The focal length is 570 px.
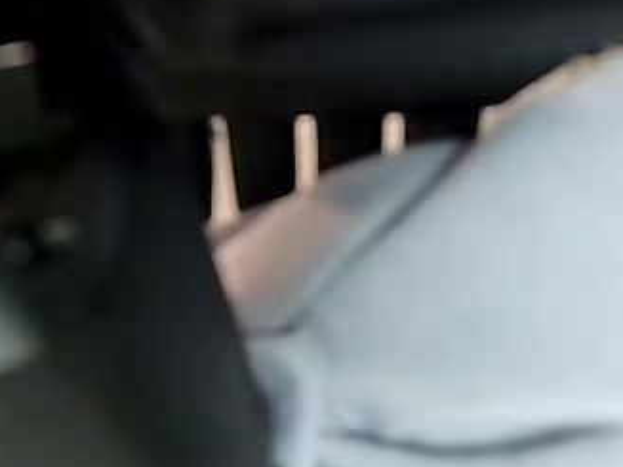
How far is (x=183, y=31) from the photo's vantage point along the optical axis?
0.210 ft

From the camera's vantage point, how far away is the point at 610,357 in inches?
3.74

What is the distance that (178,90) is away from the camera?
0.242 feet

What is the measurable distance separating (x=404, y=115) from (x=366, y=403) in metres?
0.046

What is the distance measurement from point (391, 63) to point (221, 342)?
39mm

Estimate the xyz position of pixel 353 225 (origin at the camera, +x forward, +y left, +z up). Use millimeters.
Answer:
(90, -7, 1)

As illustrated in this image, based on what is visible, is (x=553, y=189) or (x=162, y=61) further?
(x=553, y=189)

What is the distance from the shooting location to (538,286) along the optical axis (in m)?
0.094

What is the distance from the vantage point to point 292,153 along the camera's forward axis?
4.24 inches

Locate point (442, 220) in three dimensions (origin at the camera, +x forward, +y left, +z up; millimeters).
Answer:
(92, -21, 2)

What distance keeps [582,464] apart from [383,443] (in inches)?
1.35

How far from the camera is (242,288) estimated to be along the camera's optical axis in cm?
9.1

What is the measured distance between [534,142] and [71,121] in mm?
70

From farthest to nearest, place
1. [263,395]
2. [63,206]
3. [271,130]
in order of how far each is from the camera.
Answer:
1. [271,130]
2. [263,395]
3. [63,206]

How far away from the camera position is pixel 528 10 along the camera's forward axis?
0.210ft

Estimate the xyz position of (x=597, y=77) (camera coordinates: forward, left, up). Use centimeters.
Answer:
(9.4, -4.8, 2.6)

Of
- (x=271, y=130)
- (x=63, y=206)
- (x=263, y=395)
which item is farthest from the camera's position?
(x=271, y=130)

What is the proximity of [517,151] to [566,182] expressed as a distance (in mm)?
10

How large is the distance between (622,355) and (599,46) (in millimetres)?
54

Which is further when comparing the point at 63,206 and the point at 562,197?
the point at 562,197

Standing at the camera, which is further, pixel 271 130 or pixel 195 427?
pixel 271 130

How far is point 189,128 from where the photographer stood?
8.6 cm

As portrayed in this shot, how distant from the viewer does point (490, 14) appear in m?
0.064
